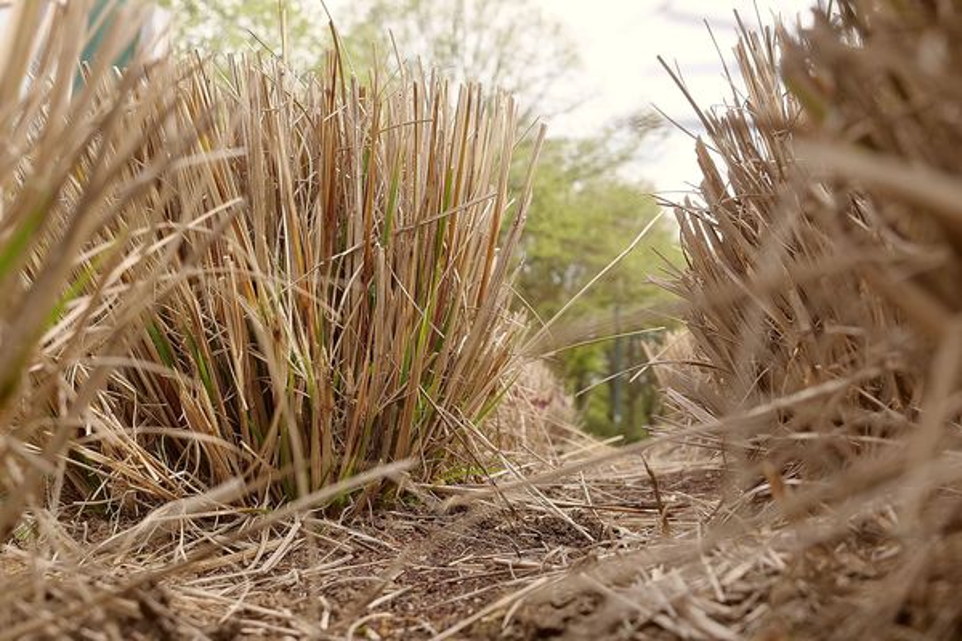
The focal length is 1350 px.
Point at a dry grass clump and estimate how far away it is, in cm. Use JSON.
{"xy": [324, 289], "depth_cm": 121.1}
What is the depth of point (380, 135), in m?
1.27
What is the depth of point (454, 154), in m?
1.28
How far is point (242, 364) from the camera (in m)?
1.24
